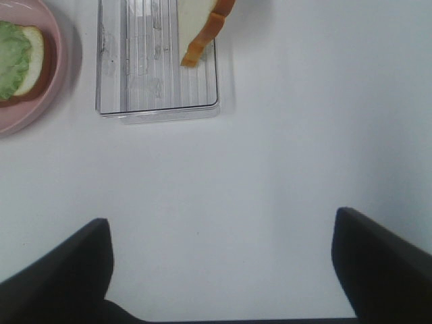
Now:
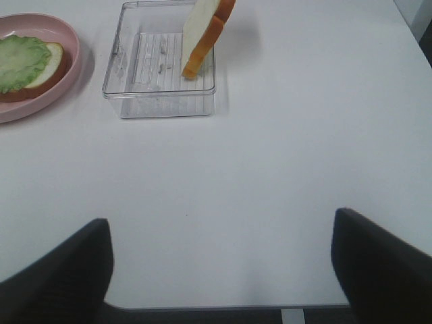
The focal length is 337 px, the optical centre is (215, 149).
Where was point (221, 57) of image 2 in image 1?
[225, 29]
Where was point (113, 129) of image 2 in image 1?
[115, 137]
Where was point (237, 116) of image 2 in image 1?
[244, 115]
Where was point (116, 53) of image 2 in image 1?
[103, 49]
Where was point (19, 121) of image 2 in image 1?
[18, 130]
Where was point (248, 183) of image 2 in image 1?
[258, 198]
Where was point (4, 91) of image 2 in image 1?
out of view
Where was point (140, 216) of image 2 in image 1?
[154, 236]
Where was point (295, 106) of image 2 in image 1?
[309, 98]
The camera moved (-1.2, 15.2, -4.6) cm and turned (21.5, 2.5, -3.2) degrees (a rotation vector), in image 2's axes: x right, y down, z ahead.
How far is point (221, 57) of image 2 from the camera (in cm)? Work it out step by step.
In image 1: (225, 29)
Lens distortion: small
With the camera's turn undone = (225, 29) rotated by (-21.5, -2.5, 3.2) degrees = (213, 160)
Shift in y = 160 − 57 = 103 px
Pixels from centre = 160 − 149 = 11 px
Depth = (focal length × move down − pixels from centre × move ahead) / shift = (337 × 15.2 − 11 × (-4.6)) / 103 = (5122.4 − (-50.6)) / 103 = 5173 / 103 = 50.2 cm
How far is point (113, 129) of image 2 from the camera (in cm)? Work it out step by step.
In image 1: (115, 137)
Lens distortion: small
With the camera's turn undone = (115, 137) rotated by (-21.5, -2.5, 3.2) degrees = (90, 262)
Shift in y = 262 − 129 = 133 px
Pixels from centre = 262 − 149 = 113 px
Depth = (focal length × move down − pixels from centre × move ahead) / shift = (337 × 15.2 − 113 × (-4.6)) / 133 = (5122.4 − (-519.8)) / 133 = 5642.2 / 133 = 42.4 cm
